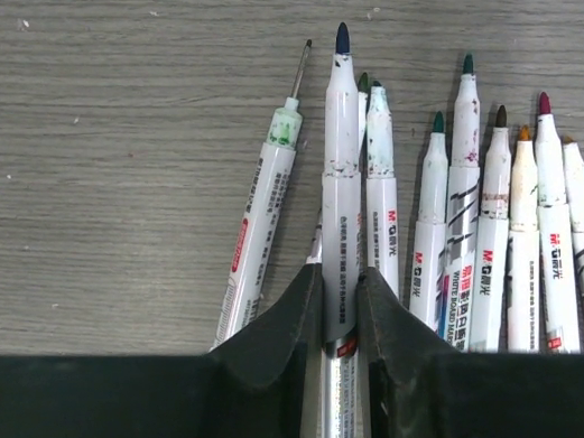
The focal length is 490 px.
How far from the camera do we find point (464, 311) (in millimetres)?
156

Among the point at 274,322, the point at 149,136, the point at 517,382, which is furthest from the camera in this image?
the point at 149,136

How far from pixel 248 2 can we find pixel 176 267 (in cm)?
9.4

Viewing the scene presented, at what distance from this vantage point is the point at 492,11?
0.148 metres

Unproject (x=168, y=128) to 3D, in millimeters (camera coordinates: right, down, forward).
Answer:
(-41, -31, 171)

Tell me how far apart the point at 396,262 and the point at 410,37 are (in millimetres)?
74

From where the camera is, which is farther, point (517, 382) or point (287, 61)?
point (287, 61)

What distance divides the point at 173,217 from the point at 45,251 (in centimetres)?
5.0

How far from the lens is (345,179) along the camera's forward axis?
0.118 metres

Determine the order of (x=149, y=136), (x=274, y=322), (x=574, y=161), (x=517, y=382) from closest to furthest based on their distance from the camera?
(x=517, y=382) → (x=274, y=322) → (x=574, y=161) → (x=149, y=136)

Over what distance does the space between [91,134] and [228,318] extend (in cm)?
7.9

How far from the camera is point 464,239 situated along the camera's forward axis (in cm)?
15.3

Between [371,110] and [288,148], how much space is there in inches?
1.15

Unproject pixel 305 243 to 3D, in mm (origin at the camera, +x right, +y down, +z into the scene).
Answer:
(5, 9, 170)

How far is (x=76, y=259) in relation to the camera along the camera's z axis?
185mm

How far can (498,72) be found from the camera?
5.94 inches

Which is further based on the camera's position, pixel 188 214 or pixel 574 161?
pixel 188 214

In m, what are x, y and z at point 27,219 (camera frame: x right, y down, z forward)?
(-0.094, 0.000, 0.185)

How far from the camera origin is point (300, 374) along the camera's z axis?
0.079 metres

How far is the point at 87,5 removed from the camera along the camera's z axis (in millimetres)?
169

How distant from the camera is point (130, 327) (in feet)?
0.609

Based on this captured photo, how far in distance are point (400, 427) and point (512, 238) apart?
0.121 metres
